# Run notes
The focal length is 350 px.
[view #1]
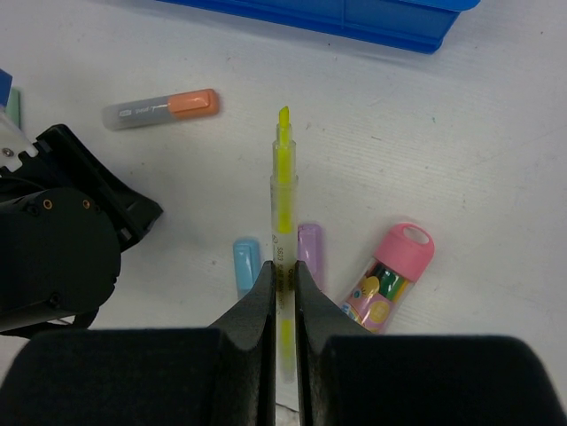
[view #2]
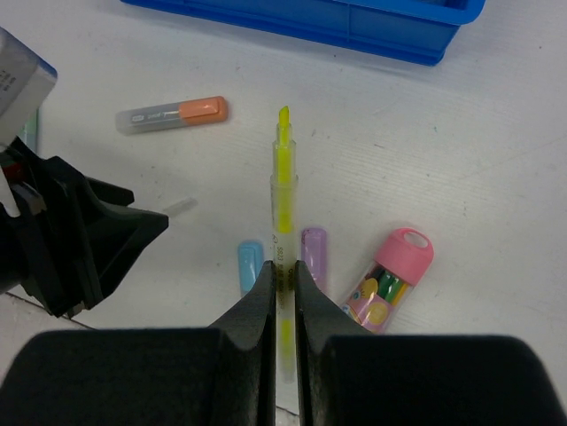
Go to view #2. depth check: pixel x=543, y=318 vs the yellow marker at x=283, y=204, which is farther Pixel x=543, y=318
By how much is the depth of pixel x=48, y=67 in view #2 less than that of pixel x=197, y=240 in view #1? 21.0cm
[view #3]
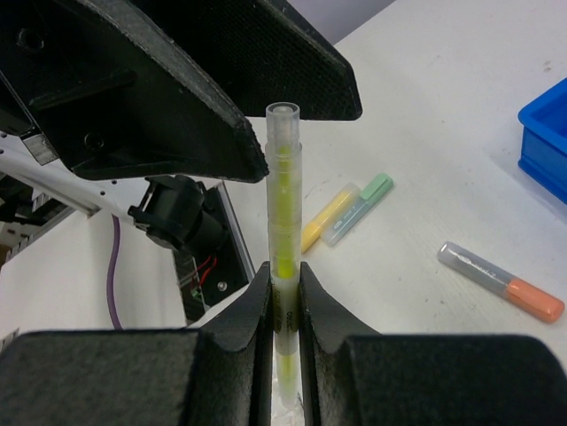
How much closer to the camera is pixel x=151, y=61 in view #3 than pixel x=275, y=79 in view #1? 25.8cm
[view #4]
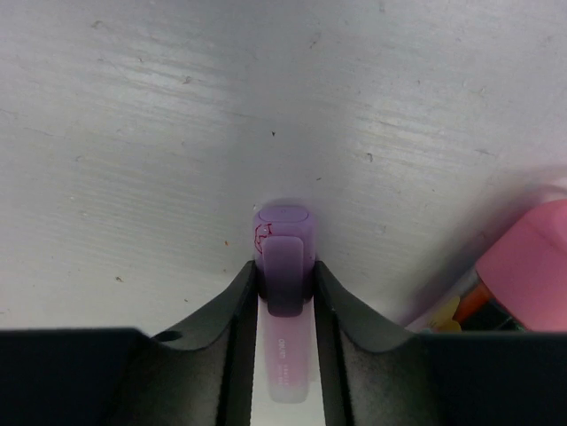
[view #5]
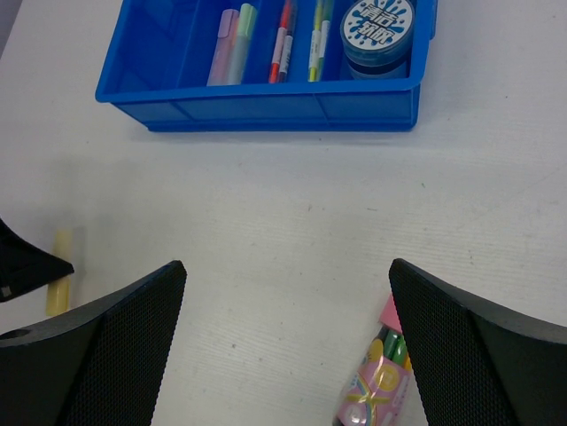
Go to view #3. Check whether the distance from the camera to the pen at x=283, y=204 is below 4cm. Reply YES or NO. NO
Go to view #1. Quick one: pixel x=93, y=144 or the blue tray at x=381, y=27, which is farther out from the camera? Pixel x=93, y=144
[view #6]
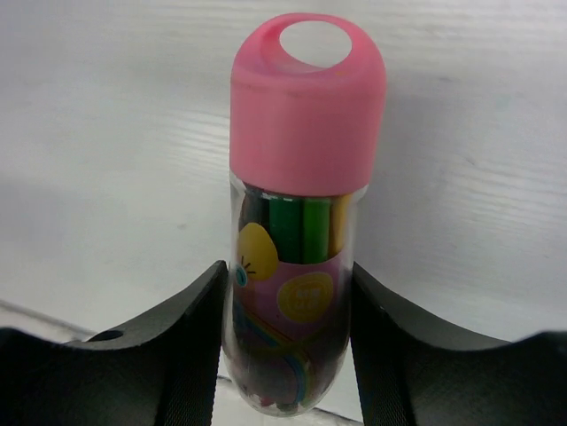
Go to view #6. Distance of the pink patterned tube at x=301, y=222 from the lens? 8.8cm
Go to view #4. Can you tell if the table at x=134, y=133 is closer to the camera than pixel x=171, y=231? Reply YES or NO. YES
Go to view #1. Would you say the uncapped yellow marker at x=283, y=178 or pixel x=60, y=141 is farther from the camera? Pixel x=60, y=141
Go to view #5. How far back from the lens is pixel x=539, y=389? 6.0cm
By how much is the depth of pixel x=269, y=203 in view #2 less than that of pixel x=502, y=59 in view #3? 11.8cm
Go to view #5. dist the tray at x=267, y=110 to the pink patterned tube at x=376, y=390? 27.4cm
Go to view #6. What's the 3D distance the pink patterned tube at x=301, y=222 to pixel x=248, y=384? 5.8cm
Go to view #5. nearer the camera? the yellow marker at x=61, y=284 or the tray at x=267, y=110 The tray
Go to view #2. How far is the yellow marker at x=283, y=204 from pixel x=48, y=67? 10.8cm
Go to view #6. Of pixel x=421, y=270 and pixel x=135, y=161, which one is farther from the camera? Pixel x=135, y=161
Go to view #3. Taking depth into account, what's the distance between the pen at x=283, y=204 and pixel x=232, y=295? 41.0cm
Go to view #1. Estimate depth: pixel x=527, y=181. 30.0cm
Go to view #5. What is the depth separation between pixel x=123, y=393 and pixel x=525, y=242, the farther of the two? 19.5cm
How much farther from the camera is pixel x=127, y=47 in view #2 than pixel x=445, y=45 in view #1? 6.2cm
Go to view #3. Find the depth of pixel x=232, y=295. 47.9cm
